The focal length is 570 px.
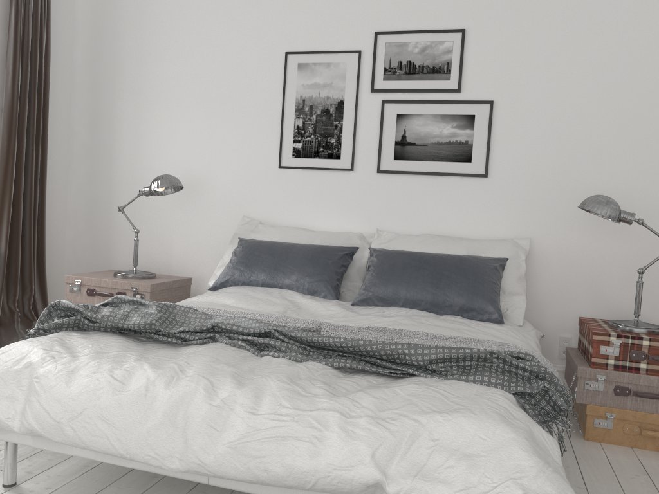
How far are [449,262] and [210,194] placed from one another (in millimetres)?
1904

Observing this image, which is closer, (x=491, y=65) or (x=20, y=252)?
(x=491, y=65)

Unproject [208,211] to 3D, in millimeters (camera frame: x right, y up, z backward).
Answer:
(-897, 259, -4218)

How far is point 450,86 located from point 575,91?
0.75 m

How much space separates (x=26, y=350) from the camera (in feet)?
6.49

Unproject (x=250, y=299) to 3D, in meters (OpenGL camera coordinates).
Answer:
(-0.43, -0.29, -3.13)

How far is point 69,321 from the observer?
224 cm

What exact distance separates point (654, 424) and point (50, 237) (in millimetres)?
4203

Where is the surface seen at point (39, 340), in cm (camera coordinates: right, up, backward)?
(-105, -34, -207)

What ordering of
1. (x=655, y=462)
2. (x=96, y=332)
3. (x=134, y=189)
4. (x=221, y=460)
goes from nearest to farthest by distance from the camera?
(x=221, y=460) < (x=96, y=332) < (x=655, y=462) < (x=134, y=189)

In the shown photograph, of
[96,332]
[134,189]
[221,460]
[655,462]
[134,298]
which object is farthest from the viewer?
[134,189]

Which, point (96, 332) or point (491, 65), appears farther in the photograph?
point (491, 65)

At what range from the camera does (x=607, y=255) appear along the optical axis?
347 cm

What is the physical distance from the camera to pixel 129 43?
172 inches

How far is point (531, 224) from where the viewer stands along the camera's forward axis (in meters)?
3.59

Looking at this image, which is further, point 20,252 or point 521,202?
point 20,252

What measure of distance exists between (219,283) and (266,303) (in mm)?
487

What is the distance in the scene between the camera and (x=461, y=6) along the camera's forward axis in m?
3.67

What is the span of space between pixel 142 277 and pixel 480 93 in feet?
8.19

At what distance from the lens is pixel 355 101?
3.87 metres

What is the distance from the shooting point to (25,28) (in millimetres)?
3926

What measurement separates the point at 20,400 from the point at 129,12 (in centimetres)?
343

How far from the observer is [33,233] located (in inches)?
162
